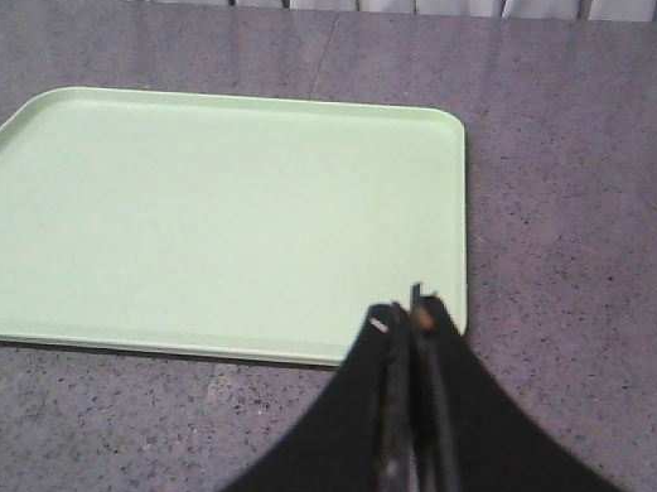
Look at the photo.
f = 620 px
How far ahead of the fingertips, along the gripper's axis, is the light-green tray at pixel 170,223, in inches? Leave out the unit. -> 11.6
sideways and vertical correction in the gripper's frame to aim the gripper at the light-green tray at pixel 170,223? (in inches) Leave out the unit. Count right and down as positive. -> -6.3, 4.3
